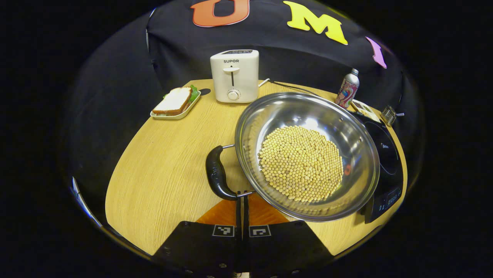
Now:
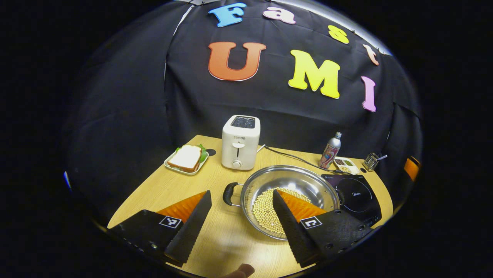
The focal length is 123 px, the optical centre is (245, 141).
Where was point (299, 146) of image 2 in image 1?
[310, 87]
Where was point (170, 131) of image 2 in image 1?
[162, 88]
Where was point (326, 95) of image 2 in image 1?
[332, 39]
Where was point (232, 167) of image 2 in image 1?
[228, 100]
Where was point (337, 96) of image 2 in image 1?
[345, 43]
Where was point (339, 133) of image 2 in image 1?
[355, 70]
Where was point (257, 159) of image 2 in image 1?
[261, 93]
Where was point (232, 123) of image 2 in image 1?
[224, 53]
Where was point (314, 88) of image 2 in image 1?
[318, 31]
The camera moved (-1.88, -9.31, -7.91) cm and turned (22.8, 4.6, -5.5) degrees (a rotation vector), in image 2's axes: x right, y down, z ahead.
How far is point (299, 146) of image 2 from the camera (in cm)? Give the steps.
In image 1: (310, 87)
Lens distortion: too large to triangulate
Depth ~ 71.5 cm
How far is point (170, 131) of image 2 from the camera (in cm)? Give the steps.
In image 1: (162, 88)
Lens distortion: too large to triangulate
Depth ~ 63.9 cm
